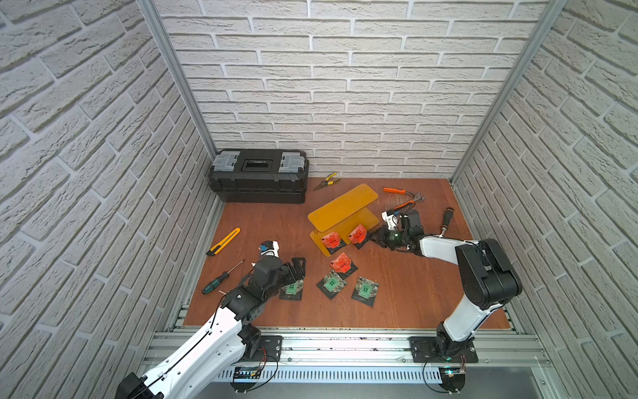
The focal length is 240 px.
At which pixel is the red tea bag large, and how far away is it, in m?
(332, 241), 0.988 m
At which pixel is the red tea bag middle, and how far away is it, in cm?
(342, 265), 93.3 cm
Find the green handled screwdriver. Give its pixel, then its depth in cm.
(213, 283), 86.5 cm
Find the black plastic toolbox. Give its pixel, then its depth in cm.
(236, 176), 100.0 cm
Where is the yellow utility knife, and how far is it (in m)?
(218, 247), 0.969 m
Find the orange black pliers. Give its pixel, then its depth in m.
(417, 197), 1.148 m
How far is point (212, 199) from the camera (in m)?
1.166
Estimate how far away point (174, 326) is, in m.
0.820
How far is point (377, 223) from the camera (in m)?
1.059
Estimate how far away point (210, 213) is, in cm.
114.2
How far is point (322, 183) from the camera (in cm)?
120.2
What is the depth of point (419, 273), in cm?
91.9
